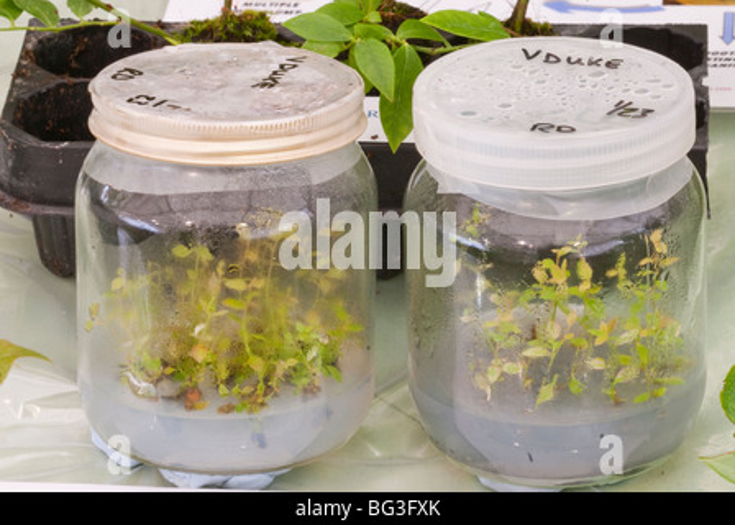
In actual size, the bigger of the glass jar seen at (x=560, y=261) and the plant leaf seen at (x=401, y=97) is the glass jar.
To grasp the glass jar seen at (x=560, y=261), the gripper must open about 8.7 cm.
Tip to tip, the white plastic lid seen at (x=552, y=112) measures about 8.2 cm.
